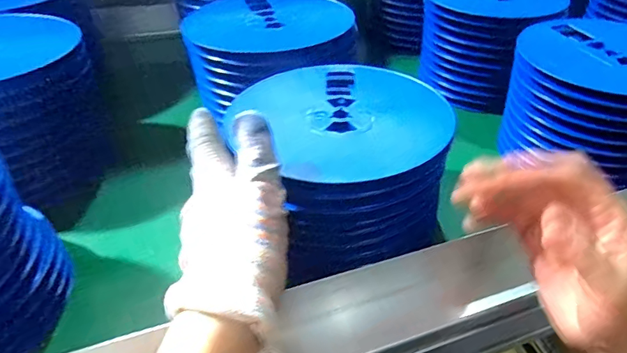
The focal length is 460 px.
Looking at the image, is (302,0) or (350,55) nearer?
(350,55)

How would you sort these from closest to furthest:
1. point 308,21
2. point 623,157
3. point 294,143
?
point 294,143 → point 623,157 → point 308,21

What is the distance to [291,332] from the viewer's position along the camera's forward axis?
0.36 meters

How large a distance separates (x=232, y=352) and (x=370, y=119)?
0.20 m

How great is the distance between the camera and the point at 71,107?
18.80 inches

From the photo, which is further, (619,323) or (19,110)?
(19,110)

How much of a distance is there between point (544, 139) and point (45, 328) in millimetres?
435

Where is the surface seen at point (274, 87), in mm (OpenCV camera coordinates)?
(-29, -74, 399)

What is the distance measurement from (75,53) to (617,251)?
48.1 cm

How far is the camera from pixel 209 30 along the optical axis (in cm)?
48.2

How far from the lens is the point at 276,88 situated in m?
0.40

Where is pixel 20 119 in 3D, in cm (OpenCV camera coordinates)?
(-24.9, -4.8, 44.7)

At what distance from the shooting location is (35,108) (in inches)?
17.91

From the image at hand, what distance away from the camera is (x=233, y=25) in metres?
0.49

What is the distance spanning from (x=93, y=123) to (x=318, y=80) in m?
0.24

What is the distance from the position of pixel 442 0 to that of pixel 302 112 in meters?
0.31

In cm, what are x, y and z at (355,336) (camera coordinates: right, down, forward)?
(3.5, 12.5, 35.6)

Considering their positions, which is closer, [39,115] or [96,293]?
[96,293]

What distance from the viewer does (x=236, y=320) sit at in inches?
9.42

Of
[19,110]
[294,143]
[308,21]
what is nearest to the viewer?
[294,143]

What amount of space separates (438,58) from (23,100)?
0.43 meters

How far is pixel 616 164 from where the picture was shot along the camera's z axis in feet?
1.28

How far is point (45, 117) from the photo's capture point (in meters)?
0.46
